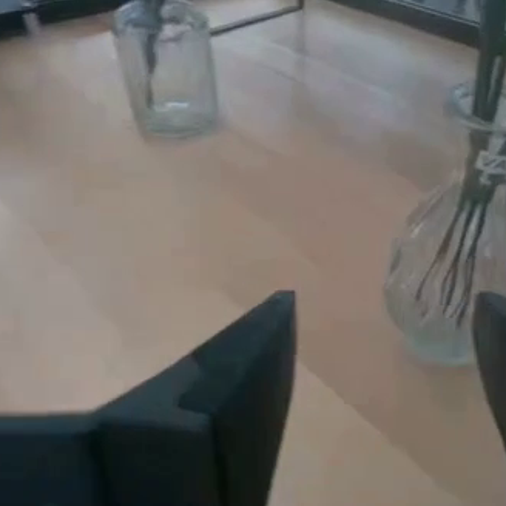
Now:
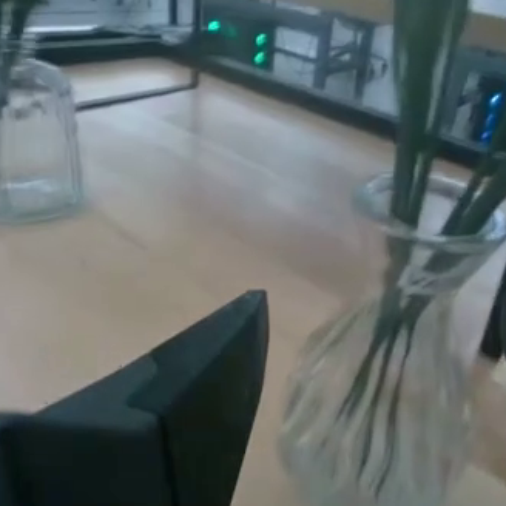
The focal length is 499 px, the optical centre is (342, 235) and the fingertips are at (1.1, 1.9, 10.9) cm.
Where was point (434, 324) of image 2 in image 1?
[503, 199]
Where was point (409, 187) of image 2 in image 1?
[487, 89]
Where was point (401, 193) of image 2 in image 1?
[481, 95]
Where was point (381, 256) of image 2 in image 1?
[464, 148]
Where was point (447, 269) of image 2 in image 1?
out of view
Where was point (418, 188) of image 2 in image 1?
[495, 90]
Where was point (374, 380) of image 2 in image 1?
[456, 244]
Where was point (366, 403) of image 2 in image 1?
[450, 261]
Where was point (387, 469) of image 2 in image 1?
[465, 308]
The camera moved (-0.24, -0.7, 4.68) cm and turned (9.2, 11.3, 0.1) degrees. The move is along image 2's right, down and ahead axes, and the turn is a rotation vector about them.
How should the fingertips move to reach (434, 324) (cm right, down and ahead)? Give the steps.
Same point in image 1: (503, 199)
Lens distortion: small
With the camera's turn undone = (503, 199) rotated by (-9.2, -11.3, -0.1) degrees = (400, 279)
Disparity in y = 279 − 324 = -45 px
Pixels from centre = 279 − 235 = 44 px
Depth = (focal length × move down − pixels from centre × move ahead) ÷ disparity = (499 × (-0.7) − 44 × 4.68) ÷ (-45) = (-349.3 − 205.92) ÷ (-45) = -555.22 ÷ (-45) = 12.3 cm
Right of the camera = (x − centre x) × depth ÷ focal length = (434 − 342) × 12.3 ÷ 499 = 2.3 cm
Down from the camera = (y − centre y) × depth ÷ focal length = (324 − 235) × 12.3 ÷ 499 = 2.2 cm
Offset = (right, down, depth) − fingertips = (2.3, 2.2, 12.3) − (1.1, 1.9, 10.9) = (1.2, 0.3, 1.4) cm
Between the fingers? maybe
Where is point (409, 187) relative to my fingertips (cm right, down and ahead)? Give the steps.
Same point in image 1: (487, 89)
Lens distortion: small
With the camera's turn undone = (487, 89) rotated by (-9.2, -11.3, -0.1) degrees = (382, 176)
Disparity in x = 382 − 409 = -27 px
Pixels from centre = 382 − 342 = 40 px
Depth = (focal length × move right − pixels from centre × move ahead) ÷ disparity = (499 × (-0.24) − 40 × 4.68) ÷ (-27) = (-119.76 − 187.2) ÷ (-27) = -306.96 ÷ (-27) = 11.4 cm
Right of the camera = (x − centre x) × depth ÷ focal length = (409 − 342) × 11.4 ÷ 499 = 1.5 cm
Down from the camera = (y − centre y) × depth ÷ focal length = (187 − 235) × 11.4 ÷ 499 = -1.1 cm
Offset = (right, down, depth) − fingertips = (1.5, -1.1, 11.4) − (1.1, 1.9, 10.9) = (0.4, -3.0, 0.5) cm
Between the fingers? no
